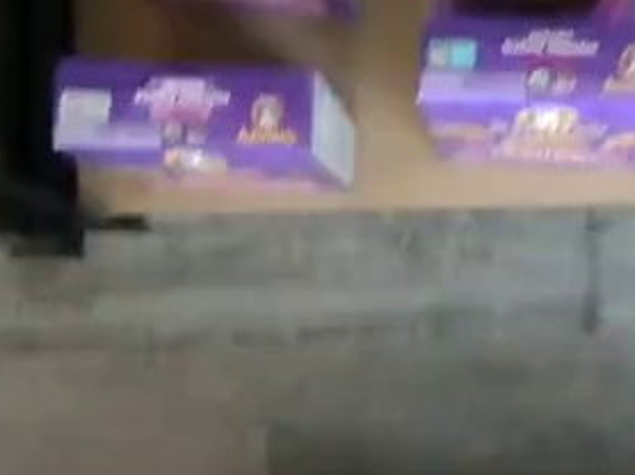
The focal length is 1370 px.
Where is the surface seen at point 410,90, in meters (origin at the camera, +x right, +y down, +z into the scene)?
(0.064, -0.101, 0.954)

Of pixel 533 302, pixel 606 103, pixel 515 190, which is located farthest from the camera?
pixel 533 302

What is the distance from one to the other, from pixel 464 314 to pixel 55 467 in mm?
325

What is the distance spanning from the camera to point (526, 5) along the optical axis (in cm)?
87.3

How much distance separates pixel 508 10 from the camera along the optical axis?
2.883ft

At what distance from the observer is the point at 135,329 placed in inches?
41.08

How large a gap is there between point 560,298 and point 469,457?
135mm

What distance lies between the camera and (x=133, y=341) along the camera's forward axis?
1.043m

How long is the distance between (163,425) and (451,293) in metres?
0.235

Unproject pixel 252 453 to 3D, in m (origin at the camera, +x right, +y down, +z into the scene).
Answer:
(-0.049, 0.159, 1.019)

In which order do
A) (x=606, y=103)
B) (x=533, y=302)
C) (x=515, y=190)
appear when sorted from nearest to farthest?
(x=606, y=103) < (x=515, y=190) < (x=533, y=302)

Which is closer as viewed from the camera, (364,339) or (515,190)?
(515,190)

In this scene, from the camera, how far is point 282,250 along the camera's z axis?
1.032 m

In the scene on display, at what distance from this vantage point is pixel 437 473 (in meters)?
0.996

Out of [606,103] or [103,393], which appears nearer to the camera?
[606,103]

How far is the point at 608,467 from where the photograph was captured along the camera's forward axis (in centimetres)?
97.7

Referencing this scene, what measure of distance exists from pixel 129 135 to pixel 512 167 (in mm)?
290

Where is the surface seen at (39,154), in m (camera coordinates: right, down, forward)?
(-0.181, -0.053, 0.940)

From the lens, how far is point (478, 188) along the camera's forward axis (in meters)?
0.940

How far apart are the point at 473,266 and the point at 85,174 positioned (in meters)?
0.281

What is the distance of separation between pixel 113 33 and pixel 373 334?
10.97 inches

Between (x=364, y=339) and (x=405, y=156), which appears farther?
(x=364, y=339)

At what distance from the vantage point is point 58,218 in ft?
3.170
